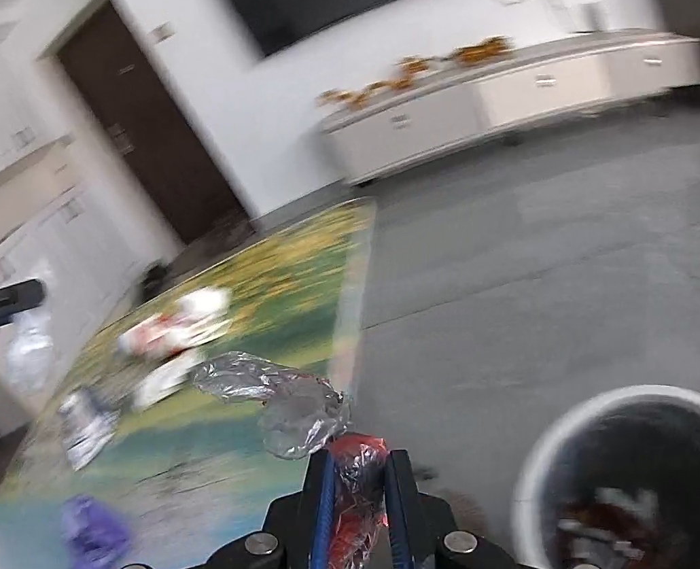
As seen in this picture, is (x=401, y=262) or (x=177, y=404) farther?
(x=401, y=262)

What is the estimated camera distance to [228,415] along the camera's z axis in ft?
0.918

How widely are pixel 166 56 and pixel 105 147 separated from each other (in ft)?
3.932

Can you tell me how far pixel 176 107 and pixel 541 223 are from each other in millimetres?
2369

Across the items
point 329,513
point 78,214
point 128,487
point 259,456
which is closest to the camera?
point 329,513

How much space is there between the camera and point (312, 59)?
1.752 metres

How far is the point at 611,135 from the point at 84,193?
3077mm

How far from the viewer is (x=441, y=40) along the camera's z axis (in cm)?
164.9

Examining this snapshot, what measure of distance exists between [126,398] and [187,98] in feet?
6.410

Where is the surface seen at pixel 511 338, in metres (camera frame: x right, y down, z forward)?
(0.347, 0.109, 0.850)

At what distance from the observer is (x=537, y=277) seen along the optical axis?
3.192 ft

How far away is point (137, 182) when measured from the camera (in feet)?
9.174

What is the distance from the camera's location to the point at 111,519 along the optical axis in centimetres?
20.8

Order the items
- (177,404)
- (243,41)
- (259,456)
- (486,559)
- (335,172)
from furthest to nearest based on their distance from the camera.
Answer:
(335,172) > (243,41) > (177,404) > (259,456) > (486,559)

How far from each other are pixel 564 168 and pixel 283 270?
134.1cm

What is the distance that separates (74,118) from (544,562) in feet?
11.082

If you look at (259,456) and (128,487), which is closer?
(259,456)

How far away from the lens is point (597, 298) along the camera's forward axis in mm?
821

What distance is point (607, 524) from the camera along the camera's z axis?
34.1cm

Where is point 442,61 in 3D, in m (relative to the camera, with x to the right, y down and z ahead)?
(0.400, -1.019, 1.662)

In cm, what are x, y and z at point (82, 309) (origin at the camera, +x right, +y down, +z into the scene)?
(-163.2, 8.6, 218.8)

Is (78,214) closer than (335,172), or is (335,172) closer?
(335,172)

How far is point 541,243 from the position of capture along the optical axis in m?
1.078
